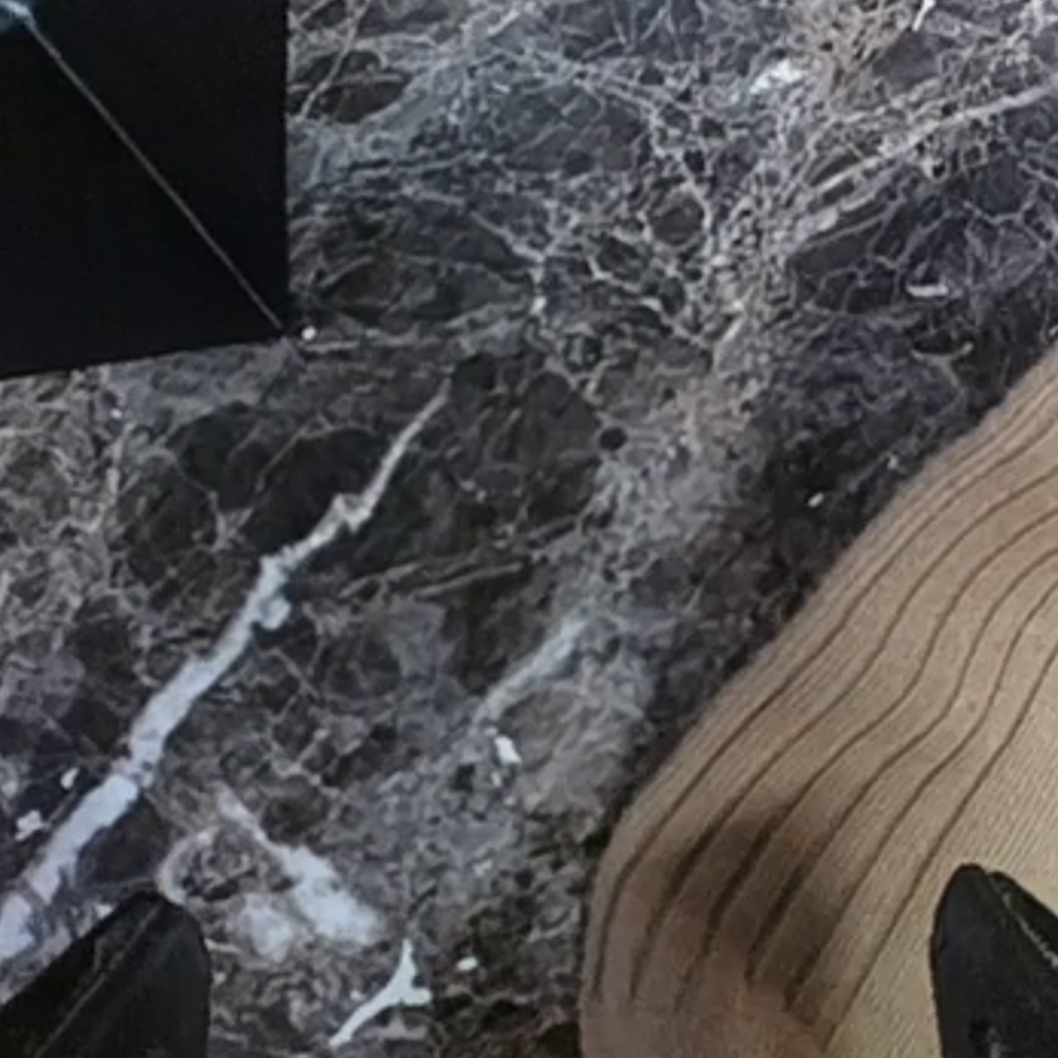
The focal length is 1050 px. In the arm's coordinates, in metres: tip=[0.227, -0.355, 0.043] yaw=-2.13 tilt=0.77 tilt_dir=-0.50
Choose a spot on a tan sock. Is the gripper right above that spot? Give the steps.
Tan sock: pixel (1032, 681)
Spot straight below the gripper: (583, 898)
Offset right in the image: about 0.058 m
Offset up in the image: about 0.023 m
Image right, in the arm's axes = (cos(yaw), sin(yaw)) = (cos(-2.13), sin(-2.13)) = (-0.531, -0.848)
Image up, in the arm's axes = (-sin(yaw), cos(yaw)) = (0.848, -0.531)
Move = offset right * image right + offset up * image up = 0.058 * (-0.531, -0.848) + 0.023 * (0.848, -0.531) = (-0.011, -0.061) m
Goal = tip + move = (0.227, -0.355) + (-0.011, -0.061) = (0.216, -0.416) m
Distance to move = sqrt((-0.011)^2 + (-0.061)^2) = 0.062 m
Lined up (within 0.02 m)? 0.062 >= 0.02, so no
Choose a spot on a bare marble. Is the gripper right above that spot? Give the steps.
Bare marble: pixel (779, 22)
Spot straight below the gripper: (583, 898)
Offset right in the image: about 0.036 m
Offset up in the image: about 0.126 m
Image right, in the arm's axes = (cos(yaw), sin(yaw)) = (cos(-2.13), sin(-2.13)) = (-0.531, -0.848)
Image up, in the arm's axes = (-sin(yaw), cos(yaw)) = (0.848, -0.531)
Move = offset right * image right + offset up * image up = 0.036 * (-0.531, -0.848) + 0.126 * (0.848, -0.531) = (0.088, -0.097) m
Goal = tip + move = (0.227, -0.355) + (0.088, -0.097) = (0.315, -0.452) m
Distance to move = sqrt(0.088^2 + (-0.097)^2) = 0.131 m
Lined up (within 0.02 m)? 0.131 >= 0.02, so no
